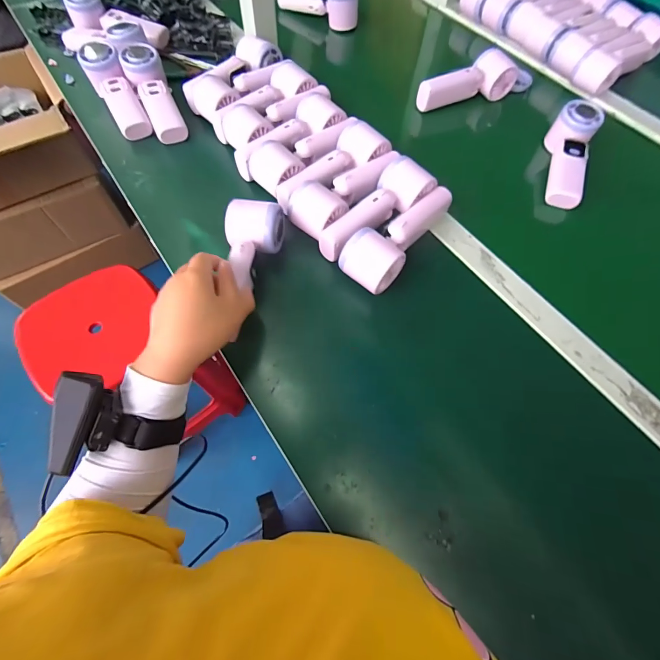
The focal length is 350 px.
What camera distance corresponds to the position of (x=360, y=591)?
0.663 feet

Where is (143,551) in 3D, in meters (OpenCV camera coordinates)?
(-0.117, 0.139, 0.221)

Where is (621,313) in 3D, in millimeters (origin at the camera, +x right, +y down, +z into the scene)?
(496, -28, 601)

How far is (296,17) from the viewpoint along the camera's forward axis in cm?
70.7

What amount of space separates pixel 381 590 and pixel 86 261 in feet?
4.29

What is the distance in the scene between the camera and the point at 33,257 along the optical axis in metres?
1.04

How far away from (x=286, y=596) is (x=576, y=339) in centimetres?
37.5

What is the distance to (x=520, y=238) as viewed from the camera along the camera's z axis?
74.4 centimetres

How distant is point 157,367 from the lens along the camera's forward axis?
281 mm

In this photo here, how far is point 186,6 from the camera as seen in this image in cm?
66.0

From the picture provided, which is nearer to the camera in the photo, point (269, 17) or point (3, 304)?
point (269, 17)

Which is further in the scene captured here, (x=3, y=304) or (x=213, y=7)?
(x=3, y=304)

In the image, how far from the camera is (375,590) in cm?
20.7

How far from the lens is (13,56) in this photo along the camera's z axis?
35.97 inches

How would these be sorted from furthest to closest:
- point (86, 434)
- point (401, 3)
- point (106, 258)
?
point (106, 258)
point (401, 3)
point (86, 434)

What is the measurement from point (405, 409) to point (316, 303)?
337 millimetres

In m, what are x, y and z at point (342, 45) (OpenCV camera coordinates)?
(0.026, -0.576, 0.717)

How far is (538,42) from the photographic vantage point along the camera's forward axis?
63.6 centimetres

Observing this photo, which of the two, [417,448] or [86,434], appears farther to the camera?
[417,448]

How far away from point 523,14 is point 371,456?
95.6cm

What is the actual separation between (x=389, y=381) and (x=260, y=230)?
57.7cm

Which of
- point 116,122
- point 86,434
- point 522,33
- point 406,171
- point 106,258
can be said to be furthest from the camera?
point 106,258

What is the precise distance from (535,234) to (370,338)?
0.41m
